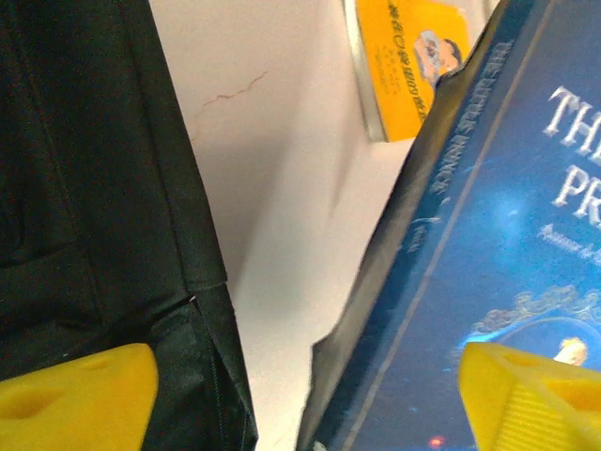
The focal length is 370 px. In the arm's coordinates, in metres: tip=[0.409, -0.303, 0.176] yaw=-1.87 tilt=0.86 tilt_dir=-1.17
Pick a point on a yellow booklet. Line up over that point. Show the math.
Yellow booklet: pixel (404, 66)
Where the gripper would land: (161, 312)
Gap right in the picture ≈ 0.246 m
Gap up in the picture ≈ 0.206 m
Picture right, in the arm's axes = (cos(yaw), sin(yaw)) = (cos(-1.87), sin(-1.87)) = (-0.295, -0.956)
Picture up, in the arm's axes = (-sin(yaw), cos(yaw)) = (0.956, -0.295)
Move = gap right × picture right + gap up × picture up = 0.246 × (-0.295, -0.956) + 0.206 × (0.956, -0.295) = (0.124, -0.296) m
Goal = tip + move = (0.409, -0.303) + (0.124, -0.296) = (0.533, -0.599) m
Length of the move = √(0.124² + (-0.296)²) = 0.321 m
Already lined up (within 0.02 m)? 0.321 ≥ 0.02, so no
